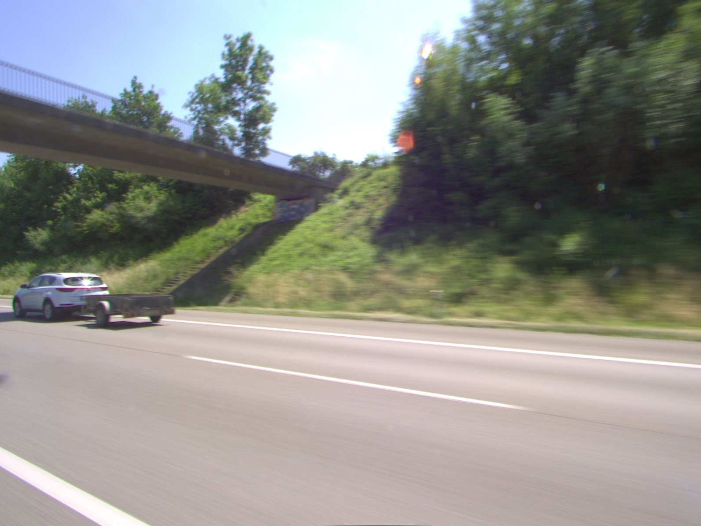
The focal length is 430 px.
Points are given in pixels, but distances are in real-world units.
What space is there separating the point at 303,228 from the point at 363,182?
7299mm

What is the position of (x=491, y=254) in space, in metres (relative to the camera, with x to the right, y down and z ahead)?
(5.85, -0.33, 17.52)

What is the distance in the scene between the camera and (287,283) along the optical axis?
72.2 ft

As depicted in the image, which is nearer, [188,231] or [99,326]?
[99,326]

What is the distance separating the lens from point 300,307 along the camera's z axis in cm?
1949

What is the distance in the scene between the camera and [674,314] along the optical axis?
12.2 metres

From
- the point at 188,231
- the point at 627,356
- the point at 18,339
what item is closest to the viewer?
the point at 627,356

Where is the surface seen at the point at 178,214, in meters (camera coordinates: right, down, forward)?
(-14.65, -4.02, 37.90)

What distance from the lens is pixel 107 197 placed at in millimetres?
43480

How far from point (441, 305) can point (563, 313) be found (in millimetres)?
4300

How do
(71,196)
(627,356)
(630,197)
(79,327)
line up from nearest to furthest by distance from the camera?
1. (627,356)
2. (79,327)
3. (630,197)
4. (71,196)

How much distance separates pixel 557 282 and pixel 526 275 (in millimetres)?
1559

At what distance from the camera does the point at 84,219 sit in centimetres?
4396

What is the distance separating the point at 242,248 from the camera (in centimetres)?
3083

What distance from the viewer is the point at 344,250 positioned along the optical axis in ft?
78.2

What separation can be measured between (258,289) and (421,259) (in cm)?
853

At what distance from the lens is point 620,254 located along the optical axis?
14.7 meters

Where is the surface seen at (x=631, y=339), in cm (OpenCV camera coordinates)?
(682, 179, 999)

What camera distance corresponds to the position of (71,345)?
9.84m

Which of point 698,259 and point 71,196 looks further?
point 71,196

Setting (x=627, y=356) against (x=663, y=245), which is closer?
(x=627, y=356)

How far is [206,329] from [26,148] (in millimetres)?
12111

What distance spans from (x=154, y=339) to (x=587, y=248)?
14.4m
